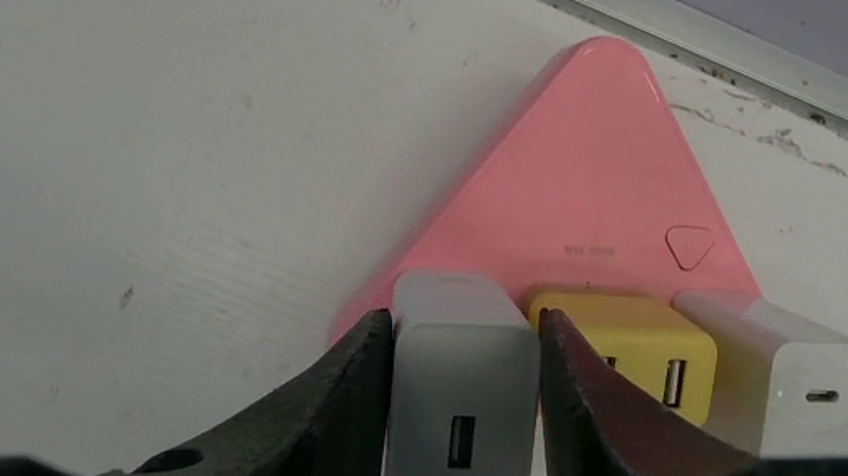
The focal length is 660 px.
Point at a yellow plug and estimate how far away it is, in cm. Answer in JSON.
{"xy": [620, 344], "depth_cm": 15.9}
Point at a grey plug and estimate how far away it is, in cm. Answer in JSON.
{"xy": [458, 436], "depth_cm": 13.0}
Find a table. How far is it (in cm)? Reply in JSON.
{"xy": [176, 143], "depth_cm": 21.7}
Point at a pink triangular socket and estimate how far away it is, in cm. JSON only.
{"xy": [587, 168], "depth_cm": 20.6}
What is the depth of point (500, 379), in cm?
13.2
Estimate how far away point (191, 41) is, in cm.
22.6
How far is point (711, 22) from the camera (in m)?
0.28
